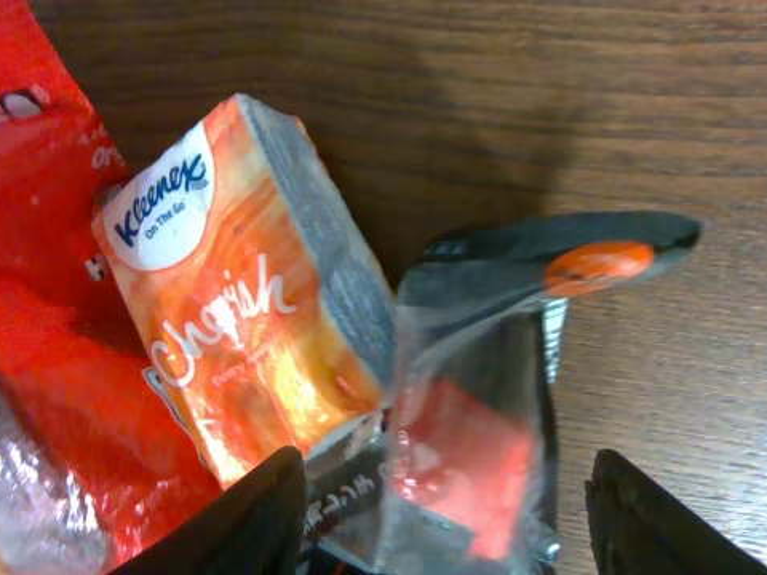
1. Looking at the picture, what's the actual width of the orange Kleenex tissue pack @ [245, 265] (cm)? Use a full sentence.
For the orange Kleenex tissue pack @ [245, 265], the width is 5 cm.
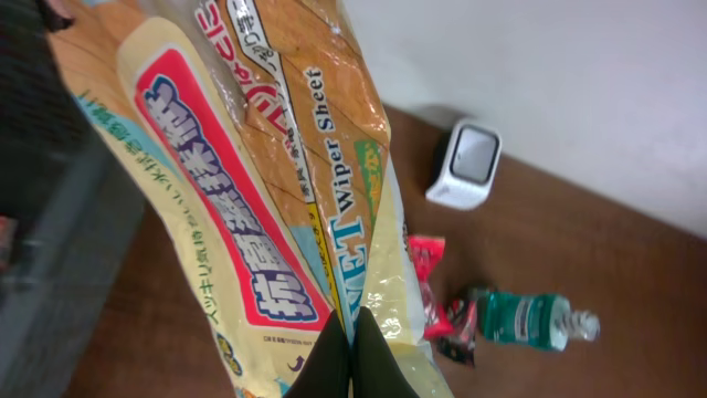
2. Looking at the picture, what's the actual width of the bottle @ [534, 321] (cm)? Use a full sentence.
For the bottle @ [534, 321], the width is 7 cm.
